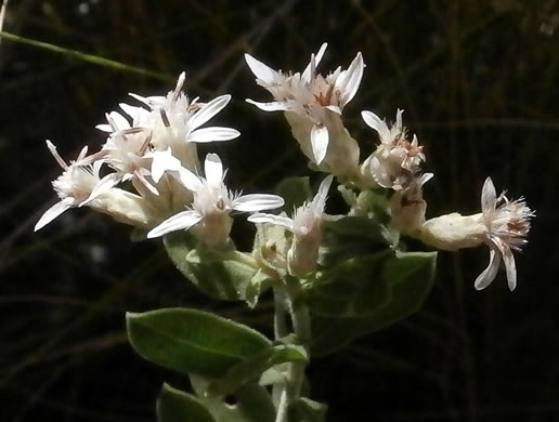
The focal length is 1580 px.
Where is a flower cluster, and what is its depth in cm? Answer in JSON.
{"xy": [322, 134], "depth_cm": 16.8}
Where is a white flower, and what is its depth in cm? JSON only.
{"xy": [173, 122], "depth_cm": 17.1}
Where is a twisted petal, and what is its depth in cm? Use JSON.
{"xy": [350, 80], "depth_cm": 17.0}
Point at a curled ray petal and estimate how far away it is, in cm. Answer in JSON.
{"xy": [176, 223], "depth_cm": 16.3}
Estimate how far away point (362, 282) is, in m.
0.169
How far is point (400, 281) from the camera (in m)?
0.183
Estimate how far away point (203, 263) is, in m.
0.170
